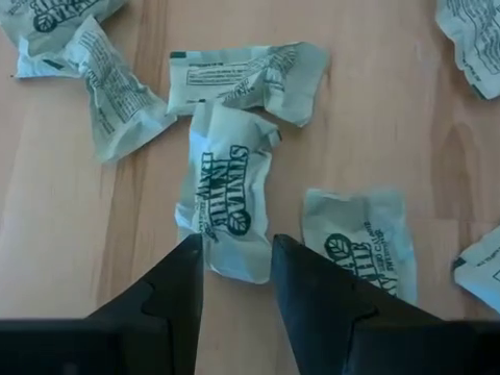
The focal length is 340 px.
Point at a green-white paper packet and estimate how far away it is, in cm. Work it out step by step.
Pixel: (220, 209)
Edge pixels: (220, 273), (233, 108)
Apparent size = √((233 − 220)² + (273 − 108)²) = 166 px
Actual size ≈ 5.4 cm
Depth = focal length × actual size / apparent size = 340 × 5.4 / 166 = 11.1 cm
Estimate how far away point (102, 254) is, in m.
0.119
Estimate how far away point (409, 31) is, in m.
0.119
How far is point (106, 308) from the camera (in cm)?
6.2
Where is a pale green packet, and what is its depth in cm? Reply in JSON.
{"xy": [354, 225], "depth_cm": 10.2}
